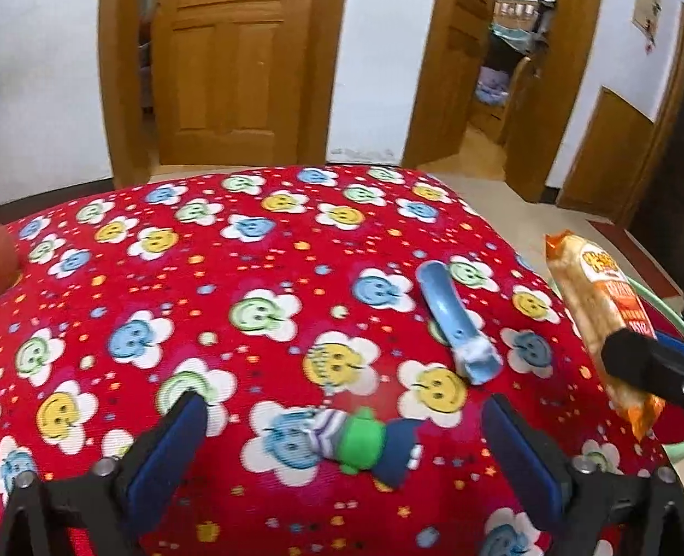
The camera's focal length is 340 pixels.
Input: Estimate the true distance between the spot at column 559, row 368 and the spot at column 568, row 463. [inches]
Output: Approx. 5.2 inches.
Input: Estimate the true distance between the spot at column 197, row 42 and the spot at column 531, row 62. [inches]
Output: Approx. 106.6 inches.
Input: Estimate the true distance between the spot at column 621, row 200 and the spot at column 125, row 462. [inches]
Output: Approx. 114.1 inches.
